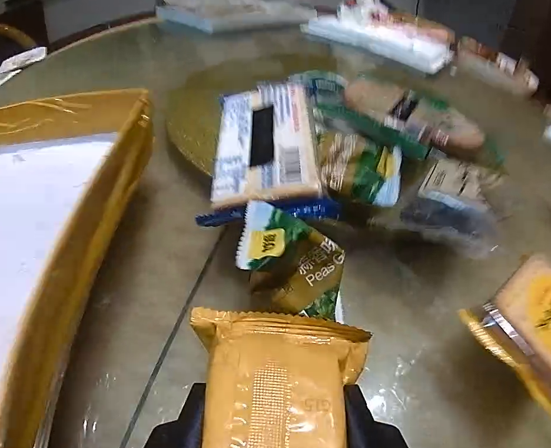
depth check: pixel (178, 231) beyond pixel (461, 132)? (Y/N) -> N.
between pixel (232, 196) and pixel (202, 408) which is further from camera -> Pixel (232, 196).
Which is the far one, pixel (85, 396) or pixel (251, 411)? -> Pixel (85, 396).
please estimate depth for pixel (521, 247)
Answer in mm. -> Around 257 mm.
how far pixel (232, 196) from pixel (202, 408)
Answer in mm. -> Around 108 mm.
